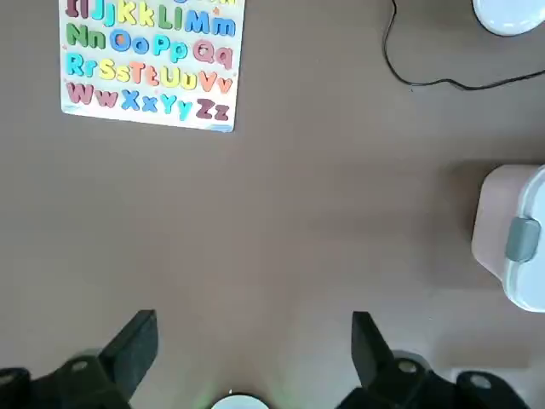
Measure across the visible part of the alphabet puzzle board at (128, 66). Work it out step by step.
Actual span: about 30.1 cm
Endpoints: (60, 66), (238, 66)
Span in pixels = 238 - 60 = 178 px
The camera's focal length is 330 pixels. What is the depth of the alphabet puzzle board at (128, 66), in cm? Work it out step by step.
Depth = focal length * actual span / span in pixels = 330 * 30.1 / 178 = 55.8 cm
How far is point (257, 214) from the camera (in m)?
0.620
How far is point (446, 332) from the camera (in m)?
0.686
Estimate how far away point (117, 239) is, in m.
0.628
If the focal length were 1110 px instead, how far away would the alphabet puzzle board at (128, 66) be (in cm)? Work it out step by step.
Depth = focal length * actual span / span in pixels = 1110 * 30.1 / 178 = 187.7 cm
